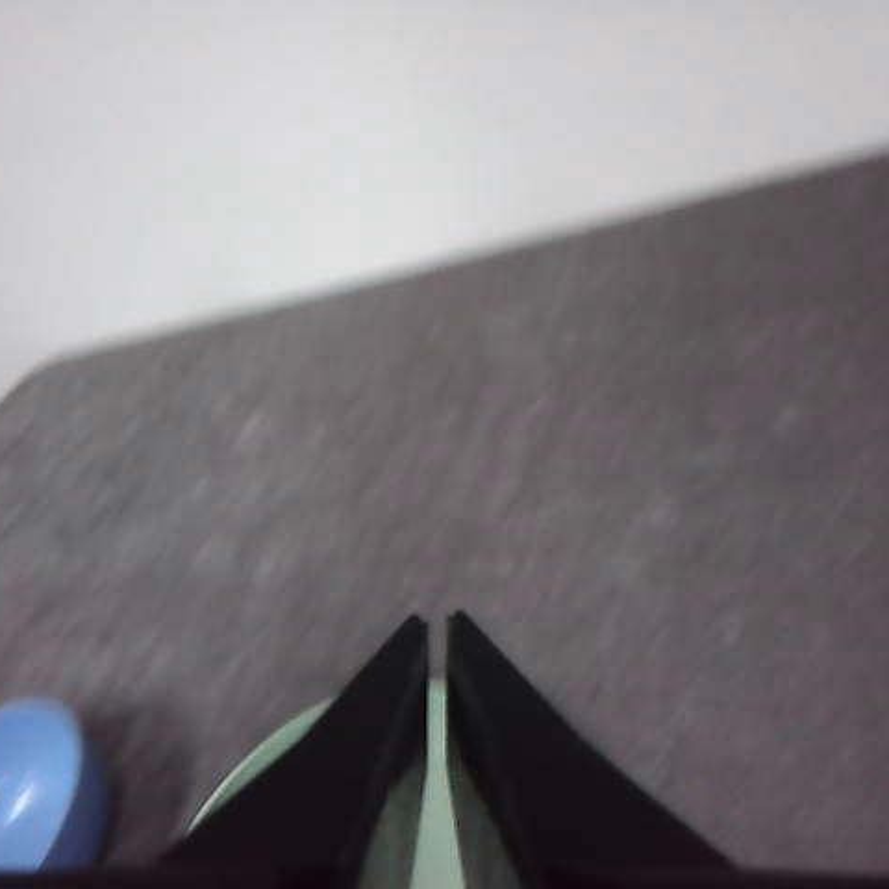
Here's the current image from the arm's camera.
The hand-frame displacement from the fingertips to the blue bowl at (8,797) is 9.3 inches left, 11.0 inches down and 10.2 inches forward.
